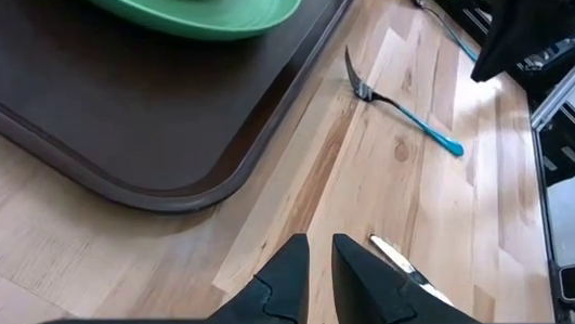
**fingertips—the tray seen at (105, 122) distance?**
The gap between the jaw tips and the tray seen at (105, 122) is about 16.8 centimeters.

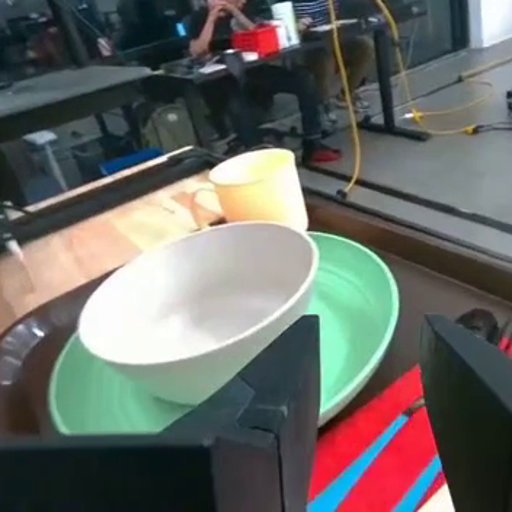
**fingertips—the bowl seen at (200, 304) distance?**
The gap between the jaw tips and the bowl seen at (200, 304) is about 34.1 centimeters.

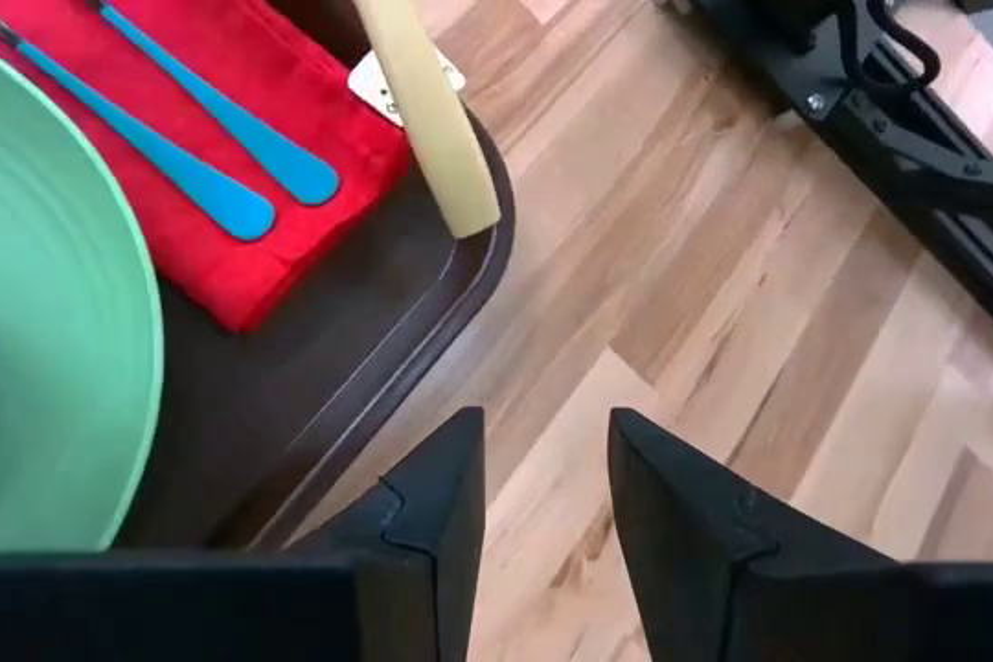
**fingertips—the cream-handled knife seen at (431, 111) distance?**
The gap between the jaw tips and the cream-handled knife seen at (431, 111) is about 10.7 centimeters.

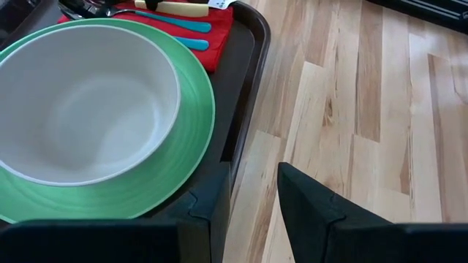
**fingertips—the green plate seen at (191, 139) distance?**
The gap between the jaw tips and the green plate seen at (191, 139) is about 16.4 centimeters.

